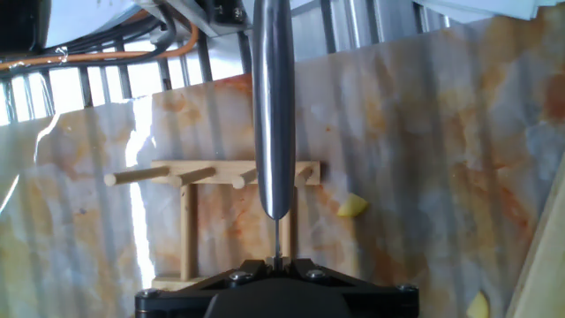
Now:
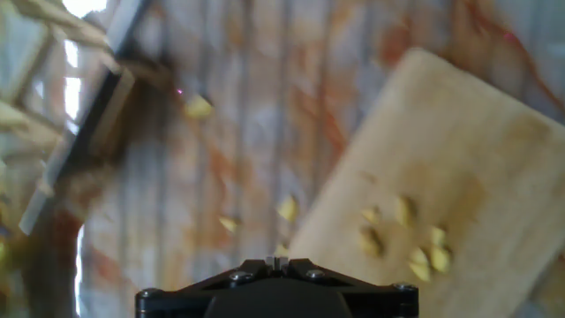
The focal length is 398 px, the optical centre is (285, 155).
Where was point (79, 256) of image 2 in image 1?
out of view
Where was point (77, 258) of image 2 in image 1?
out of view
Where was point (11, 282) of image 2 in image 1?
out of view
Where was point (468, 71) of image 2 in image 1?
out of view
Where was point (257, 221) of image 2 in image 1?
out of view
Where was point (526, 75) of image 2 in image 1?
out of view
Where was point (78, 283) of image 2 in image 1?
out of view
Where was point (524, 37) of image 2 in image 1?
out of view
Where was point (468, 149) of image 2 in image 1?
out of view
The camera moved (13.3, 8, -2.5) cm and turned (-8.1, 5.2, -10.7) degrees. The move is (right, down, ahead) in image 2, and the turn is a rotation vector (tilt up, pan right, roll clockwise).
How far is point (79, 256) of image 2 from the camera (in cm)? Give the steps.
Match in image 1: out of view, so can't triangulate
Estimated depth ≈ 42.9 cm
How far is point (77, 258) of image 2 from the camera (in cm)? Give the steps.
Match in image 1: out of view, so can't triangulate
Estimated depth ≈ 42.9 cm
